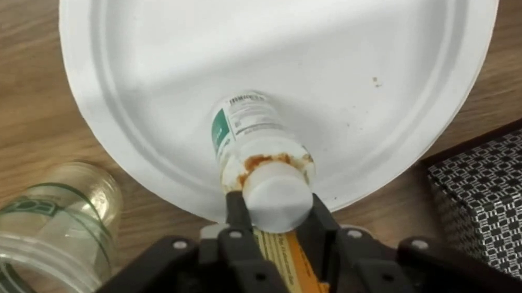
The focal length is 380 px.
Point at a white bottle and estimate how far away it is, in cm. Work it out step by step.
Position in the image: (263, 159)
Endpoints: (223, 189), (295, 137)
Size in pixels = √((295 - 223)² + (189 - 137)²) = 89 px
Real size ≈ 4.0 cm
Distance = focal length · real size / size in pixels = 380 · 4.0 / 89 = 17.1 cm
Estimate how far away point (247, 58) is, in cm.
21.8
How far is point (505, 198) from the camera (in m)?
0.191
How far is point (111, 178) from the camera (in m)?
0.254
